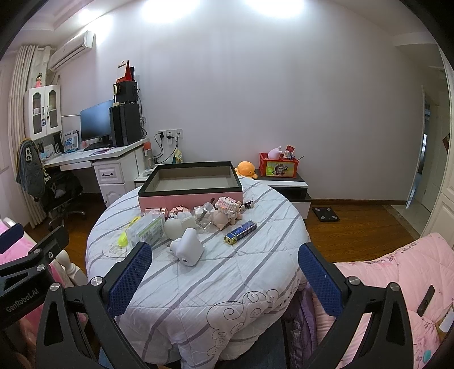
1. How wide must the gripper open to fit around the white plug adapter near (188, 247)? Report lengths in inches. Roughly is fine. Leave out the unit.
2
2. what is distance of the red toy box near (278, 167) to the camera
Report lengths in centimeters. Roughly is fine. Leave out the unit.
145
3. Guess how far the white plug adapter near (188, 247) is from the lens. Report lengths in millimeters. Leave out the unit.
287
